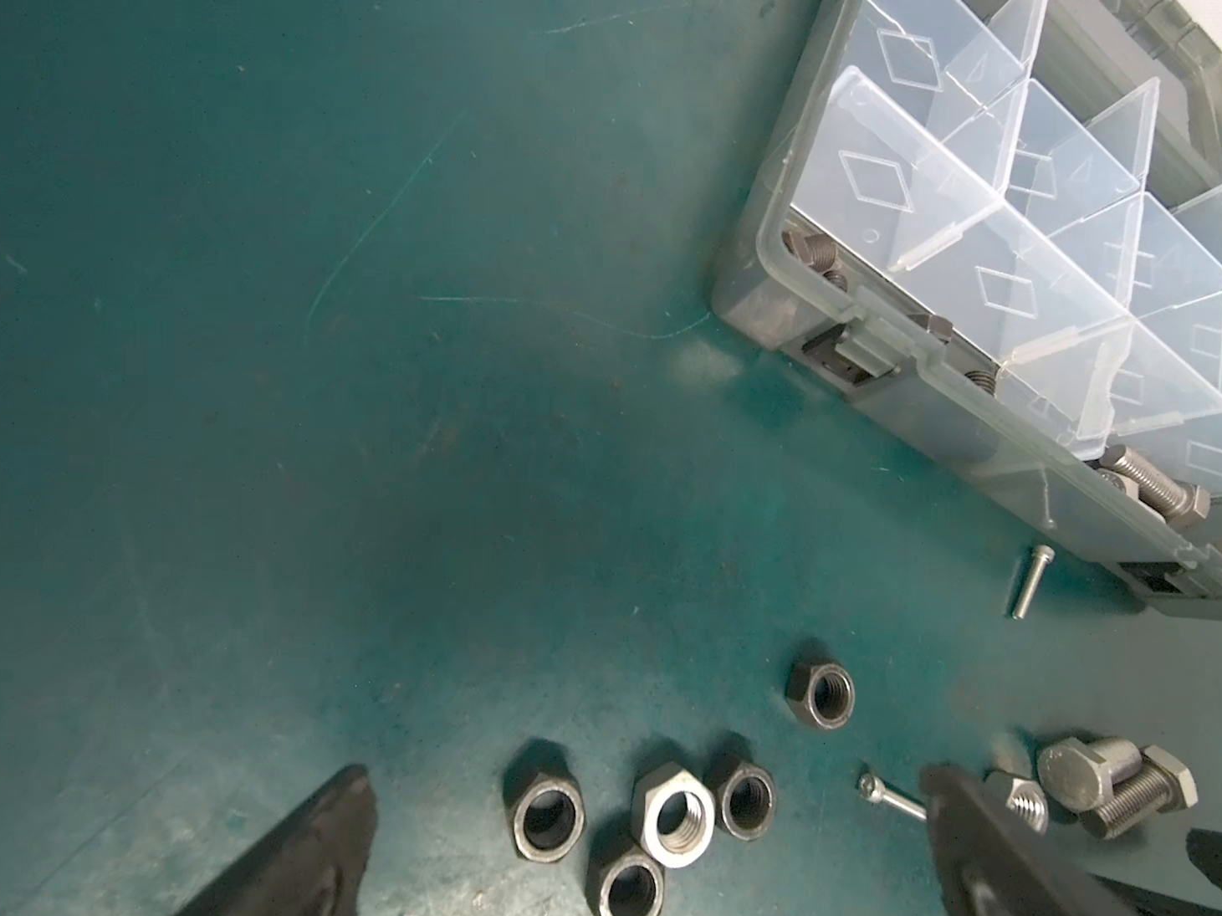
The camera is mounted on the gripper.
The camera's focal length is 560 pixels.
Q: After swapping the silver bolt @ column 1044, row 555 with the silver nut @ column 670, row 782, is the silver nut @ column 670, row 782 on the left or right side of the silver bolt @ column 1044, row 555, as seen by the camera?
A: Right
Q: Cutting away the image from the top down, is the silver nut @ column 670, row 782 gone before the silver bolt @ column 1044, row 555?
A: No
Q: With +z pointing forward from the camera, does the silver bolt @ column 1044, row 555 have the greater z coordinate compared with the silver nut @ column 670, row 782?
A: Yes
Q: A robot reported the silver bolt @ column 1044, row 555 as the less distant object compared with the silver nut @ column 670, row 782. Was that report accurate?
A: No
